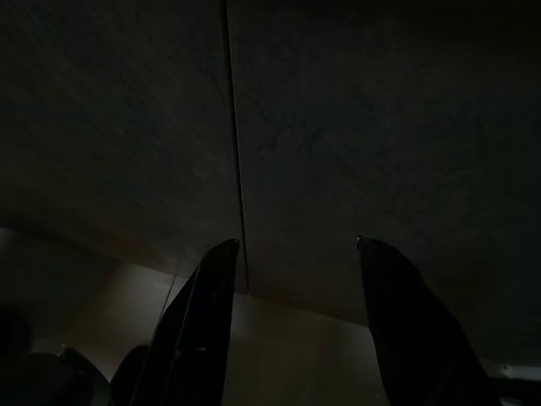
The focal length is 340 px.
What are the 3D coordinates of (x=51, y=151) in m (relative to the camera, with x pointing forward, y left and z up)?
(0.308, 0.196, 0.040)

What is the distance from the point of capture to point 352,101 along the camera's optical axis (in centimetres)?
15.8

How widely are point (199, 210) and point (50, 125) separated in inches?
5.58

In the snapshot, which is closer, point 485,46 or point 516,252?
point 485,46

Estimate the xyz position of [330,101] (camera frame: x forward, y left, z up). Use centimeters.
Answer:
(16.1, -2.9, 4.4)

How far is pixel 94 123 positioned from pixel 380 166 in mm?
195

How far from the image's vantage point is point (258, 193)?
0.27m

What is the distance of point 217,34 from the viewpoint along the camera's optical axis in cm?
14.5

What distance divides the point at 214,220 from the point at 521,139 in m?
0.27

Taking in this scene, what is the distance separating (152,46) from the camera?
160mm

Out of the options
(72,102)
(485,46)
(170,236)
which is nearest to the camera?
(485,46)

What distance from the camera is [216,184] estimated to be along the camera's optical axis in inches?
10.90

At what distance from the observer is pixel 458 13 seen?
0.363 ft

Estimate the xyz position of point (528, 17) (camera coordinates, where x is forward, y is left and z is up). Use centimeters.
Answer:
(10.7, -8.0, 5.5)

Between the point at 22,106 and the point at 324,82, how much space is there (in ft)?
0.74

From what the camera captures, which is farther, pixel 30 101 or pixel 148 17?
pixel 30 101

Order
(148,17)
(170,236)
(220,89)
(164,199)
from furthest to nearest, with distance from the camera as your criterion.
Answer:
(170,236)
(164,199)
(220,89)
(148,17)

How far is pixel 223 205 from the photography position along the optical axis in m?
0.31

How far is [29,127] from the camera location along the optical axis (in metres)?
0.28

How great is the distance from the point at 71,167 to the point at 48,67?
15.3cm

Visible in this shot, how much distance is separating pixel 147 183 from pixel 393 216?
21.2 cm

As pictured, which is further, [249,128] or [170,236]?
[170,236]

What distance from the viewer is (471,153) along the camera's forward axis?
167 mm
